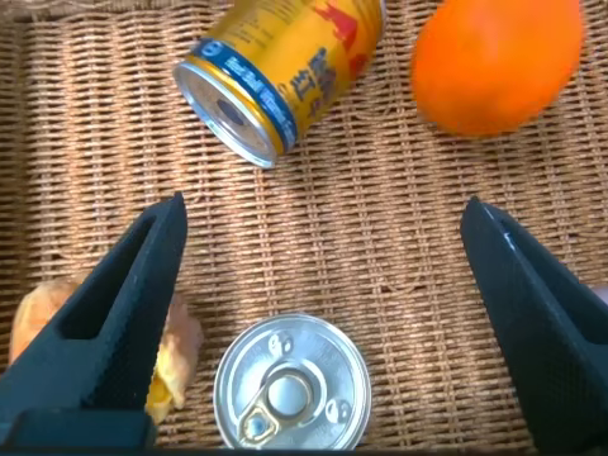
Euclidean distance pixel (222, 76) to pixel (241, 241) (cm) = 9.0
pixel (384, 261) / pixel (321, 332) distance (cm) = 7.2
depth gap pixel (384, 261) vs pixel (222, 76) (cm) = 6.3
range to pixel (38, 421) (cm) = 6.1
